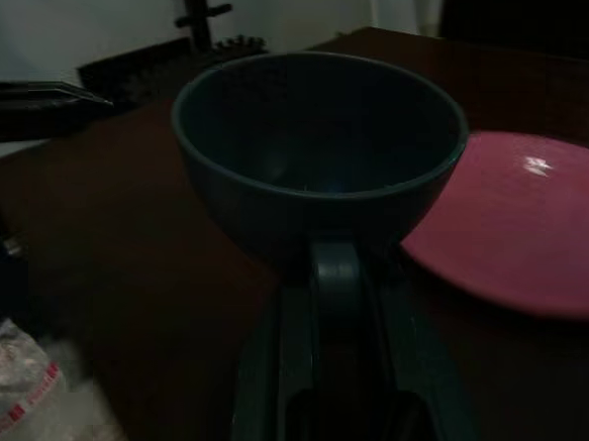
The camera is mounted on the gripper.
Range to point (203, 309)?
28.1 cm
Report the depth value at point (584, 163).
36.4 cm
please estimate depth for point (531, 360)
23.6 cm
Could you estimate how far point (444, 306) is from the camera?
26.9 cm
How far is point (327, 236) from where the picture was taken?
10.2 cm
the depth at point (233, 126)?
17.5 cm
